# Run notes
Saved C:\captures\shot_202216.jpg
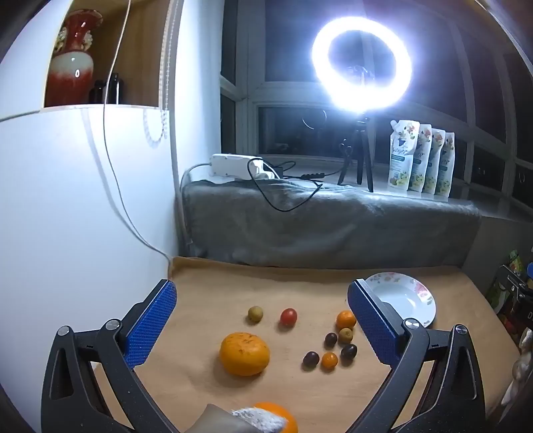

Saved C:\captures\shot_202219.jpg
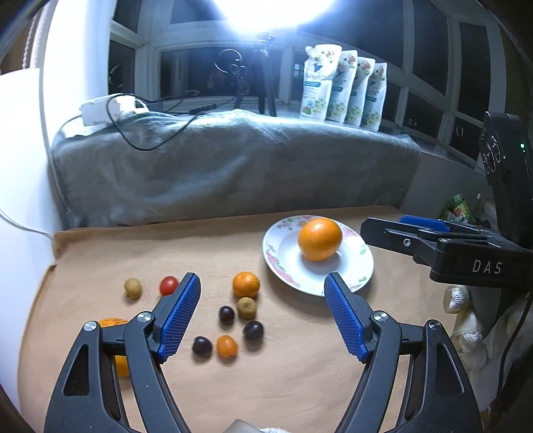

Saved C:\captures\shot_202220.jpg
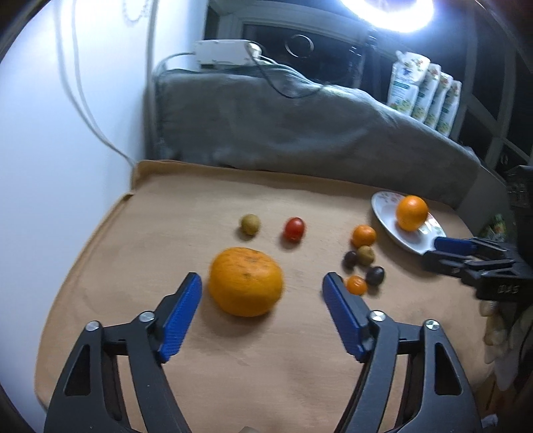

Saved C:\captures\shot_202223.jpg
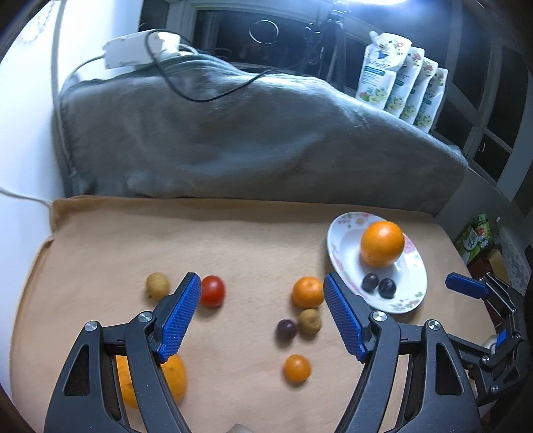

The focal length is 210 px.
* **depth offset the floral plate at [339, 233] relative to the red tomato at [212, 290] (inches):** 3.6
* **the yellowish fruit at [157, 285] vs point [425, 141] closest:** yellowish fruit at [157, 285]
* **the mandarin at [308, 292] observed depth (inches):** 7.9
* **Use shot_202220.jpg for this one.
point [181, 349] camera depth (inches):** 5.9
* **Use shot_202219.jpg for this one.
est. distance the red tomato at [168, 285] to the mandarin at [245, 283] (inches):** 4.0
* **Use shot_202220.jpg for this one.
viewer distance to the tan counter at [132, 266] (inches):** 8.1
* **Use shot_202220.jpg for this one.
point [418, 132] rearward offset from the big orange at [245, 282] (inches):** 5.4
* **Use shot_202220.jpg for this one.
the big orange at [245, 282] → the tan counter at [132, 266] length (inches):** 5.8
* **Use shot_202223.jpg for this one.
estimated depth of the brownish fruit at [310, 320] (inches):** 7.3
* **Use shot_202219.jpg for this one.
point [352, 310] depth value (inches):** 3.0
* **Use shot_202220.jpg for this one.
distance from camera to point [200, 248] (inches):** 9.6
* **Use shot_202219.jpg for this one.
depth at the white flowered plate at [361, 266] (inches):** 11.5
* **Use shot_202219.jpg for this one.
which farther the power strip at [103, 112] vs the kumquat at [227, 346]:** power strip
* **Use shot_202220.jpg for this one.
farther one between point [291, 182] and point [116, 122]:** point [291, 182]
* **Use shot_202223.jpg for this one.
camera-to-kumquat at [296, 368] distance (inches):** 5.9
